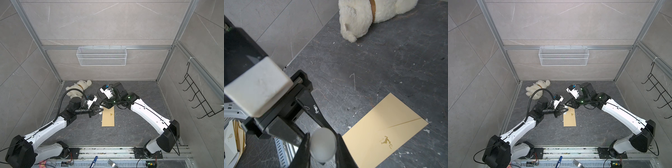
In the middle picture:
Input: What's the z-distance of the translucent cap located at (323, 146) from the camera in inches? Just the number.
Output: 3.1
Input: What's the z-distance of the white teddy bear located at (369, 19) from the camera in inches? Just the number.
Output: 15.0
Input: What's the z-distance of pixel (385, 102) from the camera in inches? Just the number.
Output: 12.9
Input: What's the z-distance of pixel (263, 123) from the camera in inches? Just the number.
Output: 3.9
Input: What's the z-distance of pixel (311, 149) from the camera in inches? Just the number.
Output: 2.7
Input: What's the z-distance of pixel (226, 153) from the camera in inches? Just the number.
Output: 18.0
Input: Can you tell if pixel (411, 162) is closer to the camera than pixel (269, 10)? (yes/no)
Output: yes
